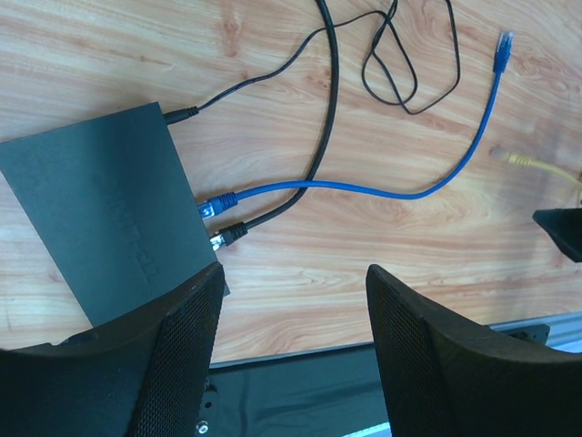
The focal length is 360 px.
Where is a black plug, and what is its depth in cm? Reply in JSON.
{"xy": [227, 235], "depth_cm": 29.1}
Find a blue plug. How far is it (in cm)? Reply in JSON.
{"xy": [209, 206], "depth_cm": 27.9}
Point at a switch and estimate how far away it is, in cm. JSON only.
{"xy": [100, 209], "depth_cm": 23.4}
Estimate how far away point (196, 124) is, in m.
0.274
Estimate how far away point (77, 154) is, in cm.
21.9
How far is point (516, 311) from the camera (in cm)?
58.2
